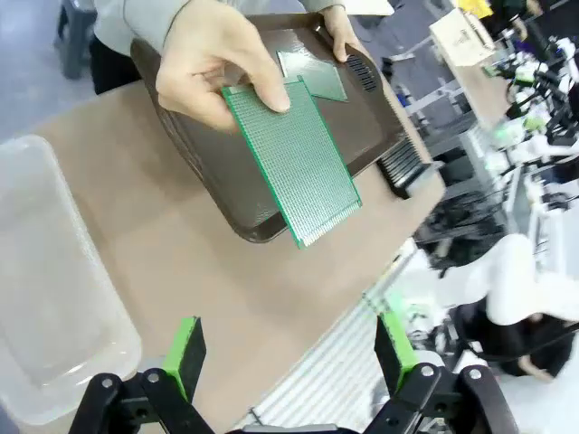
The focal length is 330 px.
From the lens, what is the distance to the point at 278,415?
659mm

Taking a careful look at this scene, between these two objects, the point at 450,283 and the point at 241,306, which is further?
the point at 450,283

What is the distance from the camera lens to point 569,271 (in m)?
1.442

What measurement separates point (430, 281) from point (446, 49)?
1.216 metres

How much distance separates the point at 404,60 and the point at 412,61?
14.2 cm

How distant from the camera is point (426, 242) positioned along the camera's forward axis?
2140mm

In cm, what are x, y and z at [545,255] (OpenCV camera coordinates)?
(165.5, 22.0, 165.7)

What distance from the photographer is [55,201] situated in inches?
15.72

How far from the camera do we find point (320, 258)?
0.645 meters

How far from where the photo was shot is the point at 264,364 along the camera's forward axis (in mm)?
531

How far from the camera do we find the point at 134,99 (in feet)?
1.648

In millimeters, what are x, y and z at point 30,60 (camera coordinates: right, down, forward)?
(-1227, -762, 1040)

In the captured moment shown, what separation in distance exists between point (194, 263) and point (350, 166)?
28.4 centimetres

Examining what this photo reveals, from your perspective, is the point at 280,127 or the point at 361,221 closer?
the point at 280,127

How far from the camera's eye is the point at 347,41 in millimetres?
524

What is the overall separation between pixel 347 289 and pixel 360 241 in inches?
4.54

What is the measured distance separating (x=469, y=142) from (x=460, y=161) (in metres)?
0.382

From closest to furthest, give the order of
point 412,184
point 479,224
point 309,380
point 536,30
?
point 309,380 < point 412,184 < point 479,224 < point 536,30

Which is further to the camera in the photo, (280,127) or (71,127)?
(71,127)

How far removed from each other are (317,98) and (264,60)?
28.1 cm

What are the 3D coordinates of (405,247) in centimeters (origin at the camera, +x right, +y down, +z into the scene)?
(37.9, 8.4, 102.8)

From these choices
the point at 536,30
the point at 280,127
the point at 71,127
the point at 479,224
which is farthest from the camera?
the point at 536,30

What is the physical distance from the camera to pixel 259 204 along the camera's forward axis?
14.51 inches
